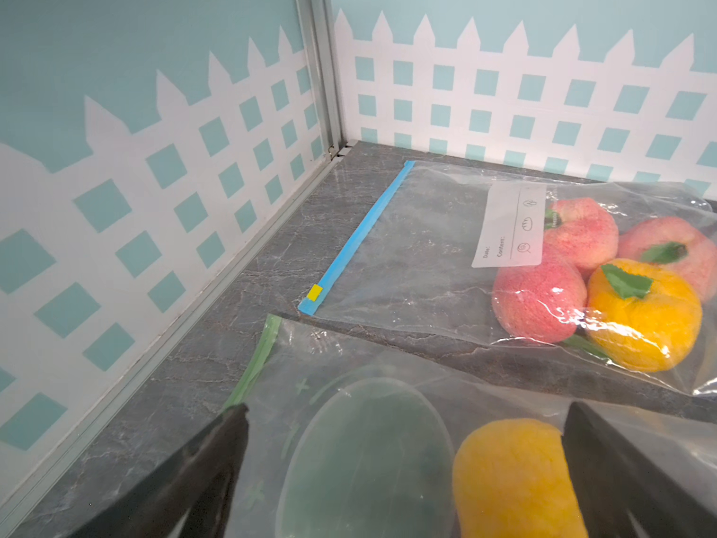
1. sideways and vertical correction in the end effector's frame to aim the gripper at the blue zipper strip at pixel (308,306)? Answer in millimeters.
It's 85 mm left and 84 mm down in the gripper's frame.
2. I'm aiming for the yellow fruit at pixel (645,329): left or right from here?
right
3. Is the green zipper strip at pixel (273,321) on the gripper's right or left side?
Left, I think.
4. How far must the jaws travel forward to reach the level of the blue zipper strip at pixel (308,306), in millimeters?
165 mm ahead.
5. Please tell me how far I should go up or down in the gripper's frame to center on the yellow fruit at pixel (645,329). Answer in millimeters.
The TCP, moving up or down in the gripper frame to center on the yellow fruit at pixel (645,329), needs to go 49 mm down.
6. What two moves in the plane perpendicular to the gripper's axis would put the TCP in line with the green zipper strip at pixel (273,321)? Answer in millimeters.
Go 110 mm left and 85 mm down.
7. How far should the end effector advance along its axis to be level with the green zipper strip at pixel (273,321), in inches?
Around 5.8 in to go.
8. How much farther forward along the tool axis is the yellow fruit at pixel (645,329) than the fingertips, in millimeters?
Looks like 95 mm.
